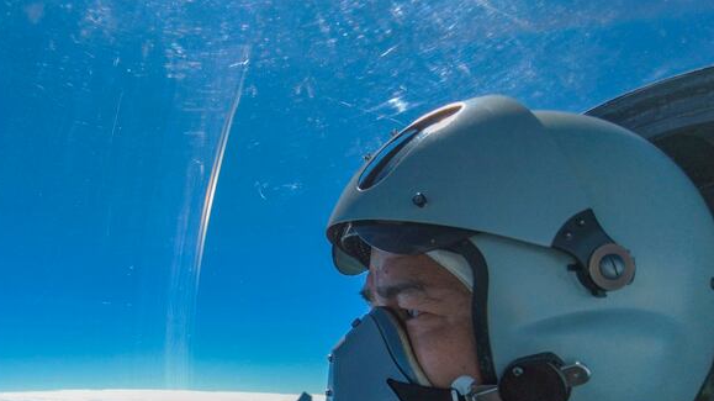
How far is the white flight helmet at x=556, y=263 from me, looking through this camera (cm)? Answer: I'd say 52.5 cm.
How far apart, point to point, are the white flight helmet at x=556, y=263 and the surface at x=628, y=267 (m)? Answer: I get 0.047 m.
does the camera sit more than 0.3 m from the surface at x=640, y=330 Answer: Yes.
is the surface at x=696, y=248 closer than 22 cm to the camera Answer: No.
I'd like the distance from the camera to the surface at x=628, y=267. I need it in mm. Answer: Depth: 505 mm.
